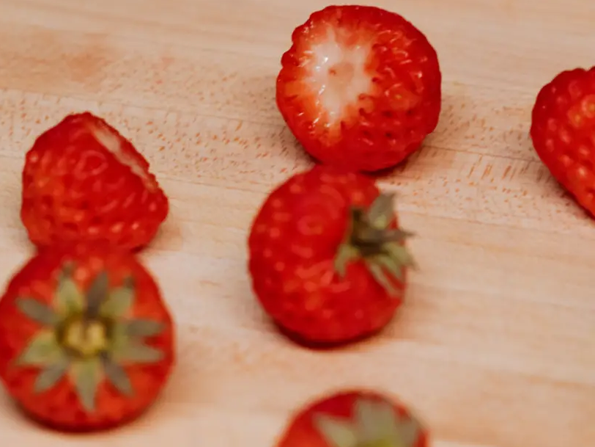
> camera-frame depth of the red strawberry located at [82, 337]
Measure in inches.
Roughly 13.2 in.
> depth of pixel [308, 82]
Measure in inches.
Roughly 15.7 in.
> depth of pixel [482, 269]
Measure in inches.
Roughly 14.9 in.
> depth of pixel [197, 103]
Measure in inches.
Roughly 16.6 in.
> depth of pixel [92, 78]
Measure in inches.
Roughly 16.9 in.
